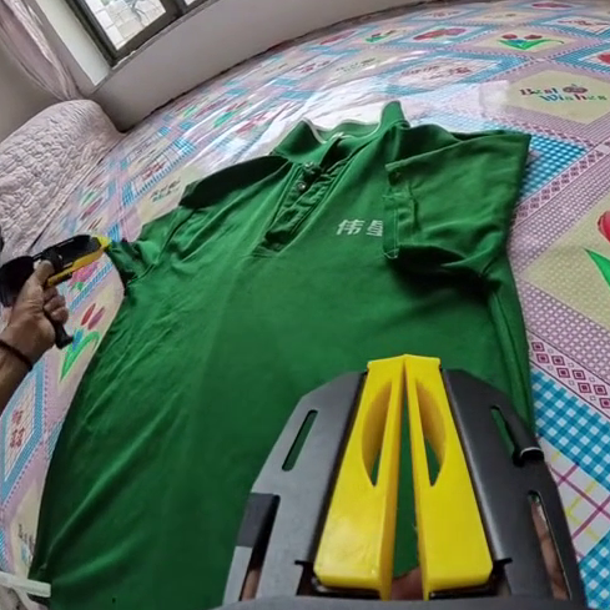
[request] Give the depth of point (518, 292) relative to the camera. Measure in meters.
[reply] 0.235 m
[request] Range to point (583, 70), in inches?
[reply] 15.9 in
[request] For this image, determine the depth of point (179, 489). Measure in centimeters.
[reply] 28.0 cm
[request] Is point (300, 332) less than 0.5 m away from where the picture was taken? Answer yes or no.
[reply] yes
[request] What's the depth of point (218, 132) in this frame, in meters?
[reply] 0.870 m
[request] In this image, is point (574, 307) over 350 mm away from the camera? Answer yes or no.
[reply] no
